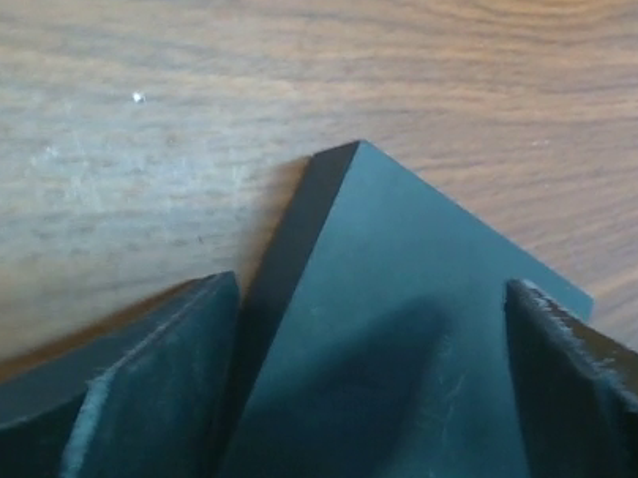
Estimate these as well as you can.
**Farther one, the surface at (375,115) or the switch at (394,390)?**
the surface at (375,115)

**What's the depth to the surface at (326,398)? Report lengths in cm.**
14.2 centimeters

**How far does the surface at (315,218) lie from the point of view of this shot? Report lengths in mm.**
149 millimeters

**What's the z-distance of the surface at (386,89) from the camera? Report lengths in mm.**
184 millimeters

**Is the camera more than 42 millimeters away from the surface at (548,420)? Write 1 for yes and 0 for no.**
1

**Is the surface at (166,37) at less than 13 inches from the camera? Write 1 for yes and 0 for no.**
1

